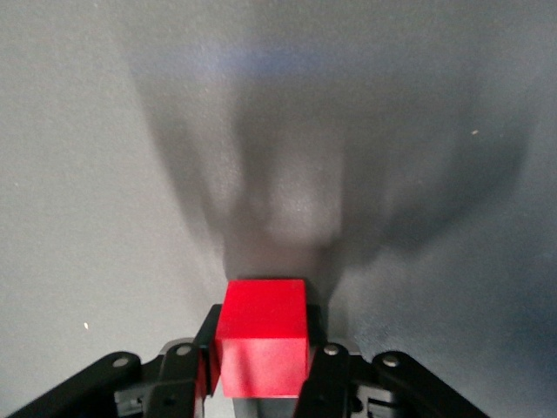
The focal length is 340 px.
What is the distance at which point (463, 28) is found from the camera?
0.335 feet

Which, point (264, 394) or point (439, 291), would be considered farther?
point (439, 291)

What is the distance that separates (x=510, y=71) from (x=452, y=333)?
12.6cm

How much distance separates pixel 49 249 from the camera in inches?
6.27

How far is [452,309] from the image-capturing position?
16.3cm

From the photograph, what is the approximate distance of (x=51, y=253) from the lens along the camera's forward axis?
16.0 cm

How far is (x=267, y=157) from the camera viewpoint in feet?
0.420

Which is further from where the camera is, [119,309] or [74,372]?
[74,372]

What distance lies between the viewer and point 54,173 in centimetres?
13.7

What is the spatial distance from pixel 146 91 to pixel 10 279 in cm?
13.1

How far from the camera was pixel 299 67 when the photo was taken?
0.111 meters

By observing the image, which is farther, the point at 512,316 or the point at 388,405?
the point at 512,316

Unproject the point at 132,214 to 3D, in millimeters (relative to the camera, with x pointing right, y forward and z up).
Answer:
(-64, 146, -2)

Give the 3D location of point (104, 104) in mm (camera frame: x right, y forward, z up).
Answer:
(-64, 121, 39)

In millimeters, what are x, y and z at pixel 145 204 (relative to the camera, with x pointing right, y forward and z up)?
(-57, 143, 3)

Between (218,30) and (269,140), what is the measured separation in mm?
40

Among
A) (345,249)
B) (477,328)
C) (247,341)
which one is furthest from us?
(477,328)

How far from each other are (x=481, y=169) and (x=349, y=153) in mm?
50

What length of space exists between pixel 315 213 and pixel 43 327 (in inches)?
6.73

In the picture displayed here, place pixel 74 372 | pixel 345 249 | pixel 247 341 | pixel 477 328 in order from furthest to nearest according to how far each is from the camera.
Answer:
pixel 74 372, pixel 477 328, pixel 345 249, pixel 247 341

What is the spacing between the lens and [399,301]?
0.163m

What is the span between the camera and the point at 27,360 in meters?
0.207

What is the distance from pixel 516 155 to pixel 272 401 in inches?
7.19
